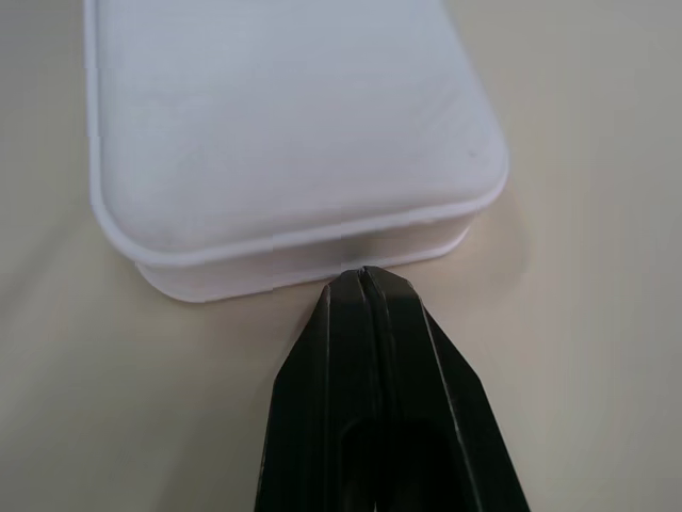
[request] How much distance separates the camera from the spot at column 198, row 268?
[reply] 3.2 inches
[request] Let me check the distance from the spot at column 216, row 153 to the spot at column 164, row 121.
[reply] 0.6 inches
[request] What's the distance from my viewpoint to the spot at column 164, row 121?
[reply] 3.5 inches
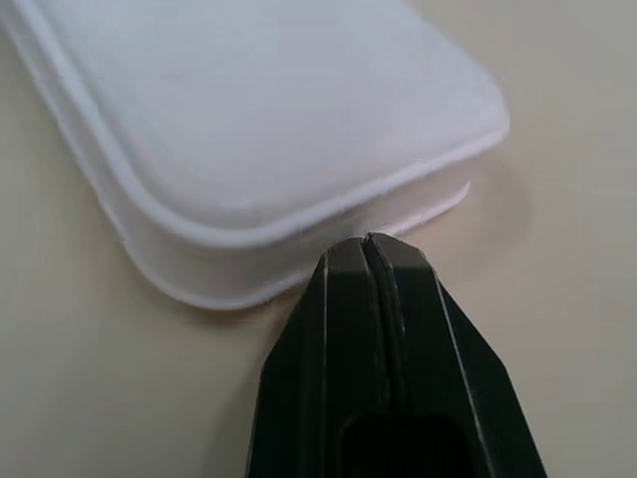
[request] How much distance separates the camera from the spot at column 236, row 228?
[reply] 3.0 inches
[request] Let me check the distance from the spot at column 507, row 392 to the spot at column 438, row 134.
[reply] 2.0 inches
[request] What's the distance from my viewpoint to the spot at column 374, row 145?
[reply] 3.5 inches
